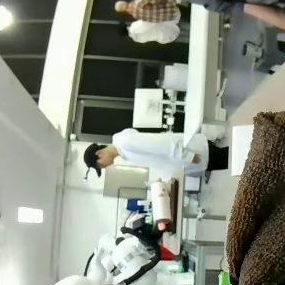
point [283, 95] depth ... 72 centimetres.
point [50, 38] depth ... 550 centimetres.
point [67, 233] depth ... 555 centimetres.
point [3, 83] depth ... 349 centimetres.
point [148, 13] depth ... 470 centimetres.
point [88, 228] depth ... 561 centimetres.
